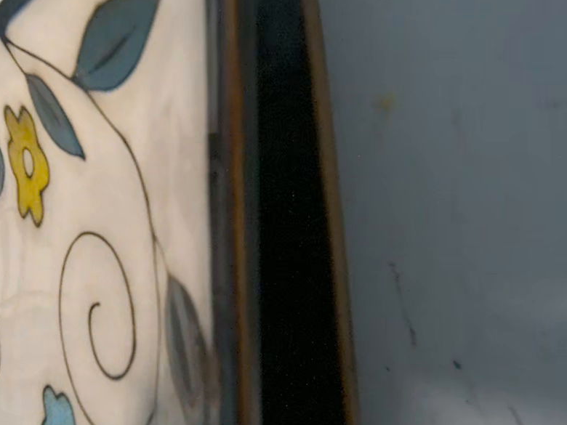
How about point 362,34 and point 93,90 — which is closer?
point 93,90

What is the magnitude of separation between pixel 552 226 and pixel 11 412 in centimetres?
15.0

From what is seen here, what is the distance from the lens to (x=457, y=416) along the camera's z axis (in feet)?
0.403

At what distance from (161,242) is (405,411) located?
7.6cm

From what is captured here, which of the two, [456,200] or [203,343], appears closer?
[203,343]

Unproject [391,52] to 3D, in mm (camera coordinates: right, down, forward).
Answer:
(22, -33, 123)

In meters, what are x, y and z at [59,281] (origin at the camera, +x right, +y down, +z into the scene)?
(-0.056, 0.016, 0.114)

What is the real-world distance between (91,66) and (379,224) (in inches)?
2.94

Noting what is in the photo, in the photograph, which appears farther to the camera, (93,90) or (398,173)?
(398,173)

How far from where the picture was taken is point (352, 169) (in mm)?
129

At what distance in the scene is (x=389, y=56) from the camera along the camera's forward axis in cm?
12.3

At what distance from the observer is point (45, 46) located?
0.110 meters

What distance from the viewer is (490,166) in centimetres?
11.6

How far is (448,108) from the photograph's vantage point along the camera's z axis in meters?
0.119

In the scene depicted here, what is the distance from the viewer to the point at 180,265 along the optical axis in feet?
0.262

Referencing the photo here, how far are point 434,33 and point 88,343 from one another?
0.099 m

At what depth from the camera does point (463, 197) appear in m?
0.119
